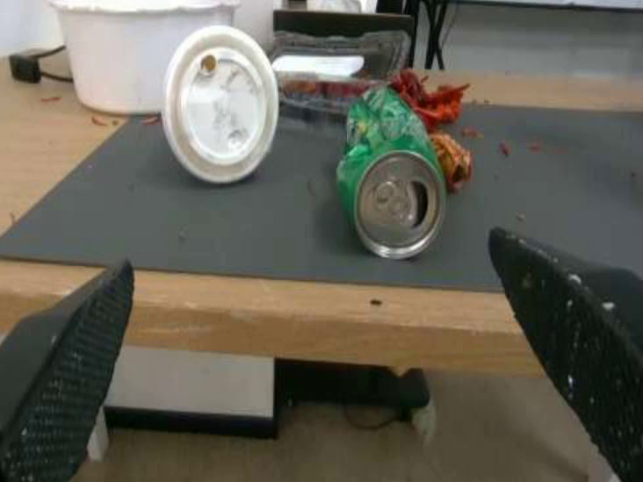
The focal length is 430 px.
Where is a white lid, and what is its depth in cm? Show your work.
Location: (221, 95)
Edge pixels: (164, 104), (278, 104)
Apparent size = 278 - 164 = 114 px
Actual size ≈ 8.7 cm
Distance from the camera = focal length · actual size / apparent size = 430 · 8.7 / 114 = 32.8 cm
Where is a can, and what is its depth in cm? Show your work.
Location: (392, 184)
Edge pixels: (339, 195), (436, 154)
Apparent size = √((436 - 339)² + (195 - 154)²) = 105 px
Actual size ≈ 6.0 cm
Distance from the camera = focal length · actual size / apparent size = 430 · 6.0 / 105 = 24.6 cm
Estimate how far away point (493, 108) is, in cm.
58.8
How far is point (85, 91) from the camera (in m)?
0.50
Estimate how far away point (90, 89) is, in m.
0.49
